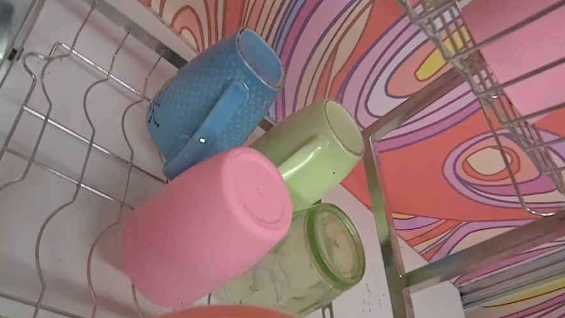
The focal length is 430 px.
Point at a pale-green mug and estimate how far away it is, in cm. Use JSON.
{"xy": [314, 145], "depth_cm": 36.3}
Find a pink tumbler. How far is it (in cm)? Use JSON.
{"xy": [198, 233], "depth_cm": 25.0}
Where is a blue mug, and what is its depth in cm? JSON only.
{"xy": [207, 111], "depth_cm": 32.5}
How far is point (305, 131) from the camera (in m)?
0.372
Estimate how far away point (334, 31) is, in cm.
56.9
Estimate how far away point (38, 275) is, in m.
0.306
